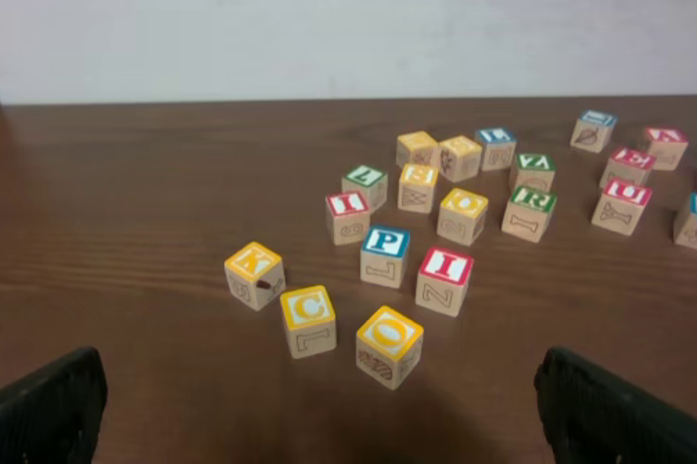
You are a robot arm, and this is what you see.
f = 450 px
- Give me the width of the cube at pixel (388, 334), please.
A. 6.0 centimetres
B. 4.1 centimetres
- B
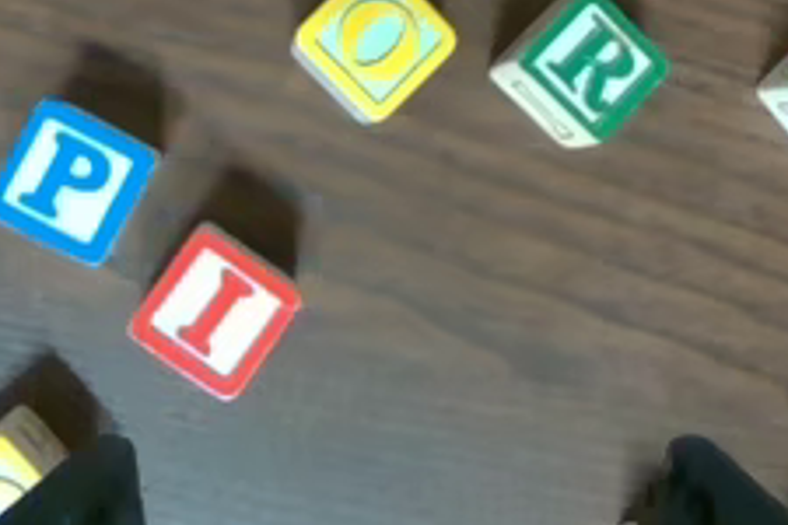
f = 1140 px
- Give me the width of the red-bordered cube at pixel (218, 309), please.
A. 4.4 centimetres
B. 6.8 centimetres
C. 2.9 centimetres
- C
